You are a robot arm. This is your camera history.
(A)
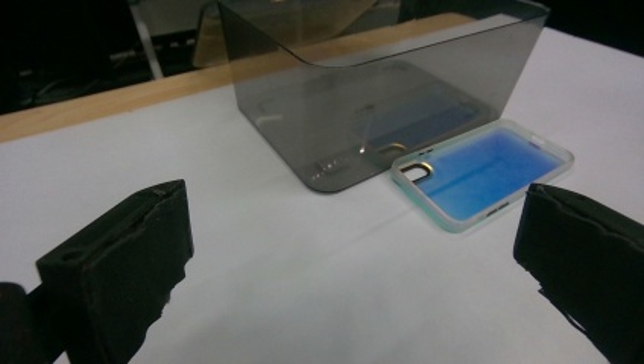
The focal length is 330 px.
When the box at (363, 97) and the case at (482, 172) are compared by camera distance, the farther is the case.
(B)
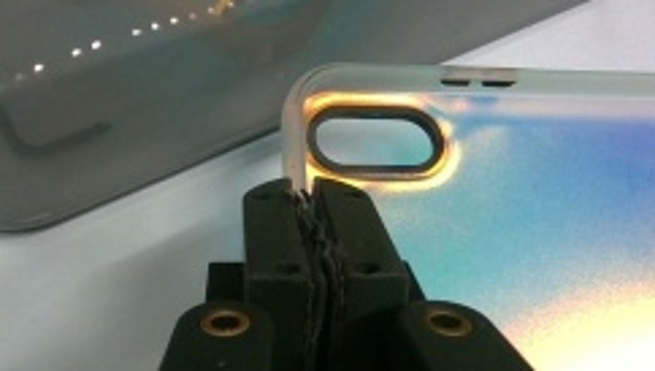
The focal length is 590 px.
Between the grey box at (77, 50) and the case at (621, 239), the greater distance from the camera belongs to the case.
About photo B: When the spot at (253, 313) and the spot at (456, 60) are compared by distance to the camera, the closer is the spot at (253, 313).
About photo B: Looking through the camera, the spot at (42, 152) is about 10.4 cm away.
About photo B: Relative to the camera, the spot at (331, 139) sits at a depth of 11.6 cm.
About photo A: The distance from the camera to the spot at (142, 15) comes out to 142.7 cm.
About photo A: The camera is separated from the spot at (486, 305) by 18.6 cm.
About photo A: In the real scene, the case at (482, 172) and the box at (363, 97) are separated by 13.1 cm, point to point.
